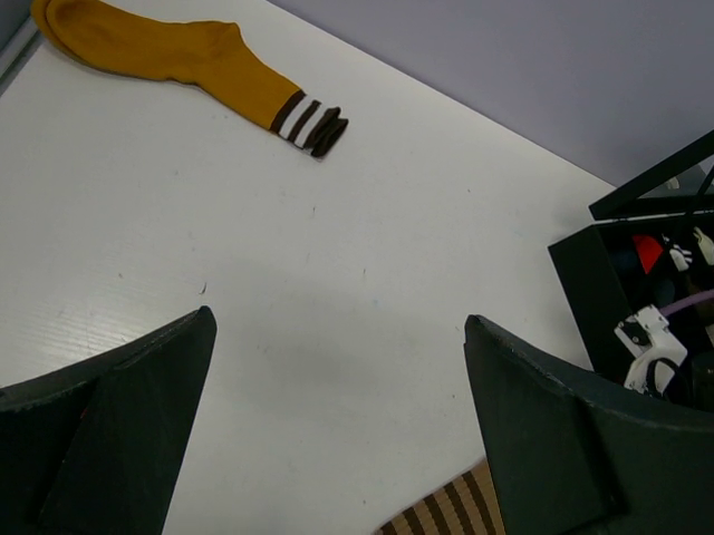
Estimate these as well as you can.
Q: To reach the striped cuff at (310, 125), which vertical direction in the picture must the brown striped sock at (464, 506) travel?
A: Up
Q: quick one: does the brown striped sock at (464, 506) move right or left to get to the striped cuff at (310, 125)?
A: Left
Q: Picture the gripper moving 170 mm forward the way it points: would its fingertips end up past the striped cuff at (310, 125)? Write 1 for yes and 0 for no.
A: 0
